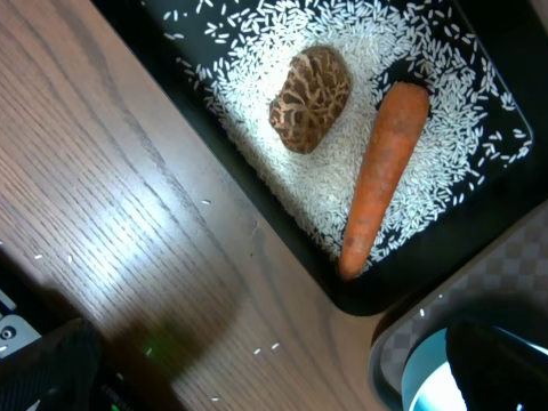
<question>How far is the fingertip position from the black tray @ 401,279? Answer in inches.</question>
<answer>7.0 in</answer>
<question>Which gripper-frame move puts the fingers right at the carrot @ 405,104? Answer in inches.</question>
<answer>3.1 in right, then 1.2 in up, then 5.9 in forward</answer>
